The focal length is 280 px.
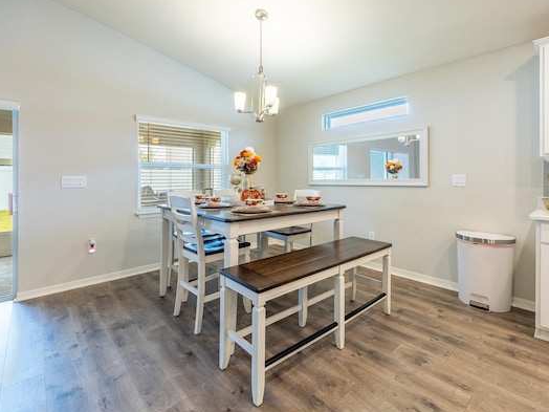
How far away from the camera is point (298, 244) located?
4818 mm

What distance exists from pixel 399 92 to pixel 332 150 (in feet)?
3.70

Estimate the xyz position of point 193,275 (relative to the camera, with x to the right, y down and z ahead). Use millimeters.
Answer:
(-970, 835, 3402)

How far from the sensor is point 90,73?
3179 mm

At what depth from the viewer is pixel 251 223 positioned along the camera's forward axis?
204 centimetres

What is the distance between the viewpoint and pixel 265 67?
358 centimetres

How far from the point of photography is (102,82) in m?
3.25

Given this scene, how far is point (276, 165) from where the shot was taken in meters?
4.97

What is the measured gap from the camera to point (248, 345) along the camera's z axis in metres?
1.55

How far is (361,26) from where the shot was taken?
259 cm

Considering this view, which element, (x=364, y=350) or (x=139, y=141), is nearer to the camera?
(x=364, y=350)

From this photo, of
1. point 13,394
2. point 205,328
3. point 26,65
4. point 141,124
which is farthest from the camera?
point 141,124

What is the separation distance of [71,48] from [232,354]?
3.44 metres

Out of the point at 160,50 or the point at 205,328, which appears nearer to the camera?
the point at 205,328

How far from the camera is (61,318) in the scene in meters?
2.44

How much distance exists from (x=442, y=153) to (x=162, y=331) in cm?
317

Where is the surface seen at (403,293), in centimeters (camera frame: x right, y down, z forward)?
(135, 91, 288)

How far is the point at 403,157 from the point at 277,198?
158 cm

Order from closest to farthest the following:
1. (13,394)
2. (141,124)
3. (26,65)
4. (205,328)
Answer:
(13,394) → (205,328) → (26,65) → (141,124)

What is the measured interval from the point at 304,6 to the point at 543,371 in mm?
3166

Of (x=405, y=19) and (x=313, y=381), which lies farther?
(x=405, y=19)

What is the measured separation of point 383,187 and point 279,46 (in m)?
2.03

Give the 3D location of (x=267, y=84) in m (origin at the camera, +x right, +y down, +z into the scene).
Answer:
(-0.09, -1.67, 3.94)
